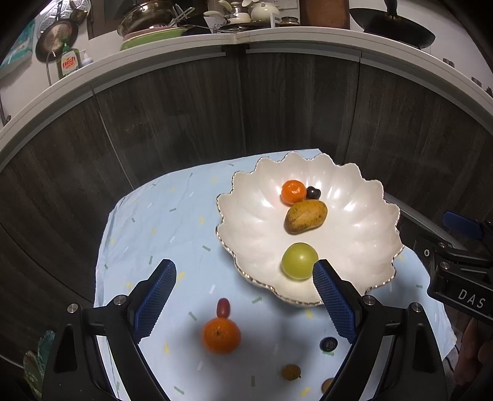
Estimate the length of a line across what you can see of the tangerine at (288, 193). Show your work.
Actual size ≈ 4.7 cm
Endpoints: (280, 197), (304, 186)
Apparent size = sqrt((304 - 280)^2 + (197 - 186)^2) = 26 px
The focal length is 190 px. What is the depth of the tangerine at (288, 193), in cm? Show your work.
Distance = focal length * actual size / apparent size = 190 * 4.7 / 26 = 34.3 cm
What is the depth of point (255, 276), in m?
0.210
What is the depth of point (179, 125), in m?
0.472
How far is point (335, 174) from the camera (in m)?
0.328
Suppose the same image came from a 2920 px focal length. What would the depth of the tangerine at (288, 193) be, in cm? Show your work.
Distance = focal length * actual size / apparent size = 2920 * 4.7 / 26 = 527.8 cm
